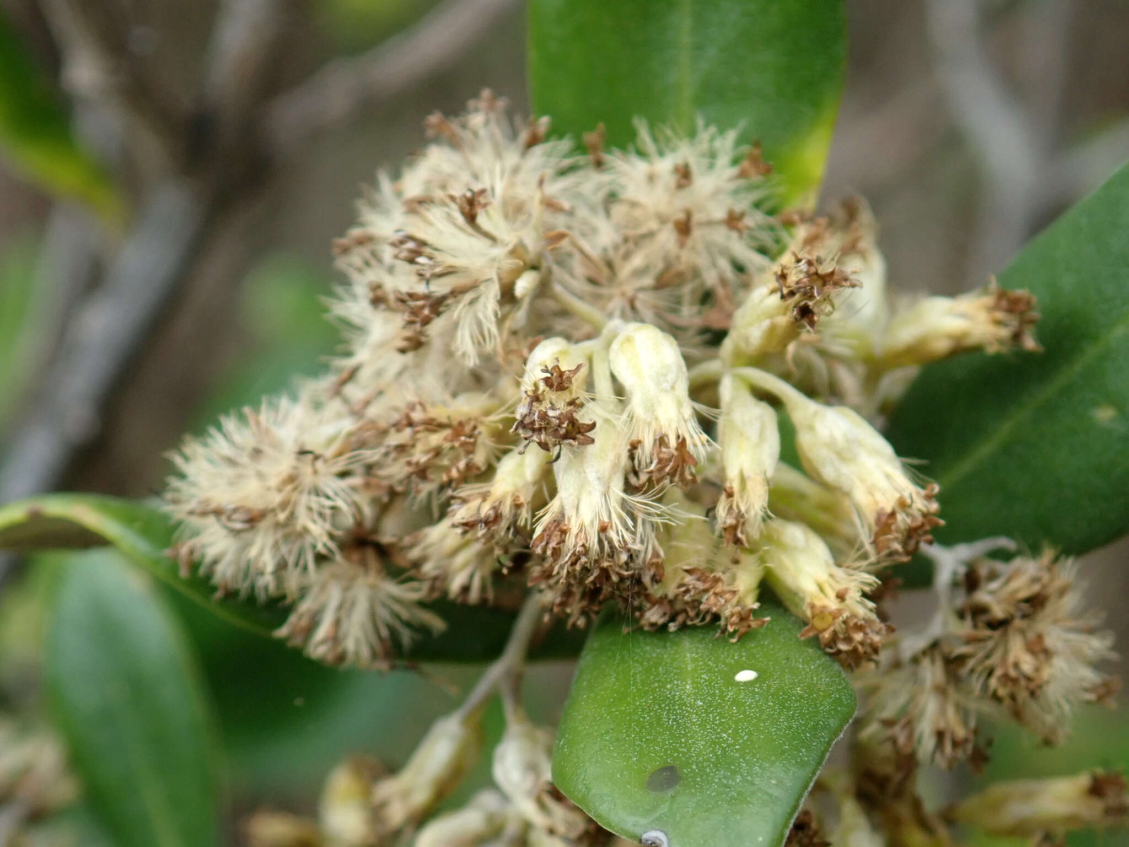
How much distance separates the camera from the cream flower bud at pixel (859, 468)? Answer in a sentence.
It's about 0.09 m away.
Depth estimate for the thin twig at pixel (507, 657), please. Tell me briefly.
Approximately 0.11 m.
